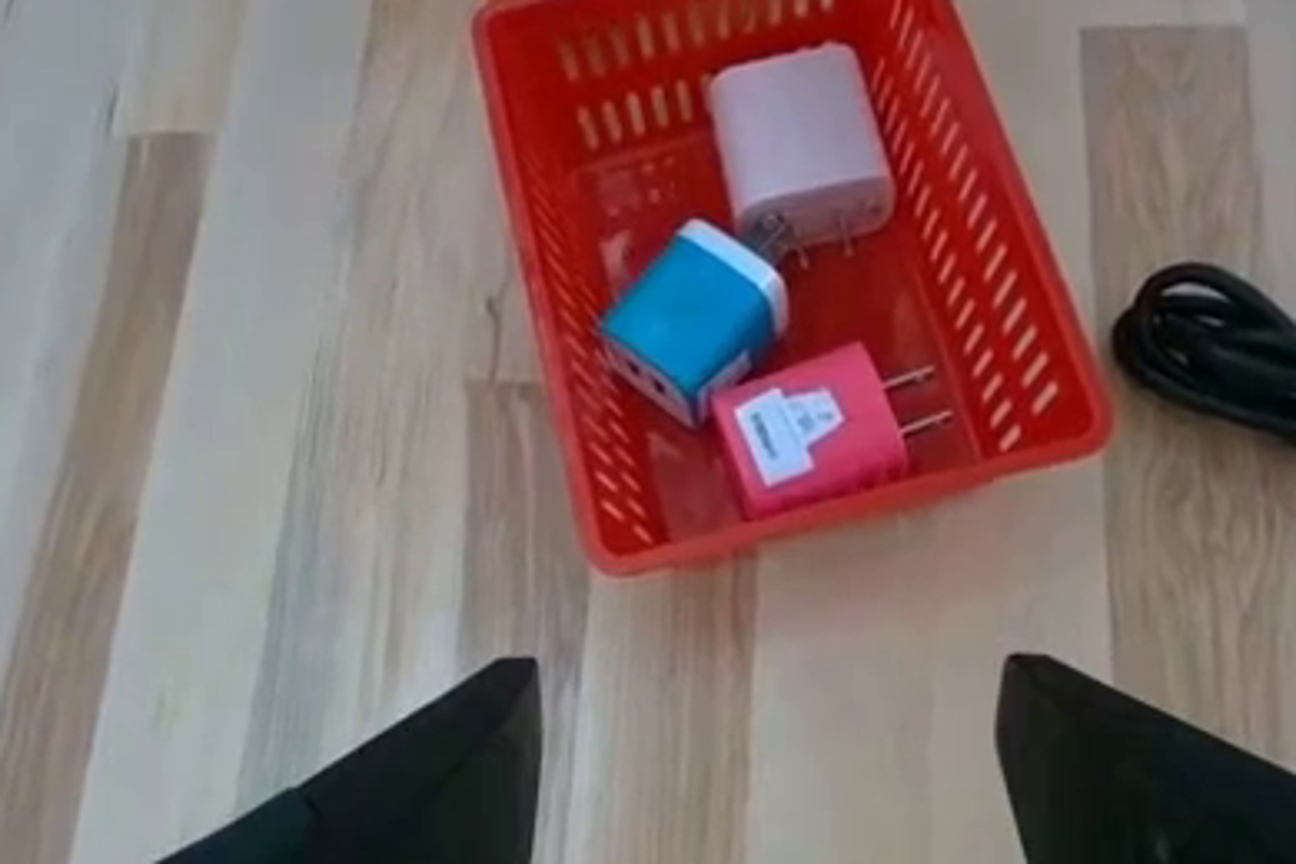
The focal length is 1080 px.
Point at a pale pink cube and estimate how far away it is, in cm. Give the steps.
Position in the image: (792, 151)
Endpoints: (776, 57), (824, 240)
Apparent size = sqrt((824 - 776)**2 + (240 - 57)**2) = 189 px
Actual size ~ 5.2 cm
Distance = focal length * actual size / apparent size = 1080 * 5.2 / 189 = 29.7 cm
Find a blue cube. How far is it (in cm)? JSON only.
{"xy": [692, 320], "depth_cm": 27.2}
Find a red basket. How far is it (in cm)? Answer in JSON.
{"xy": [775, 227], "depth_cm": 28.7}
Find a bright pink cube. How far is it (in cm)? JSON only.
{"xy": [815, 436], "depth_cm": 25.8}
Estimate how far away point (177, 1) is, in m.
0.362
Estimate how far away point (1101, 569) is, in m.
0.277
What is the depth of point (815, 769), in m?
0.270
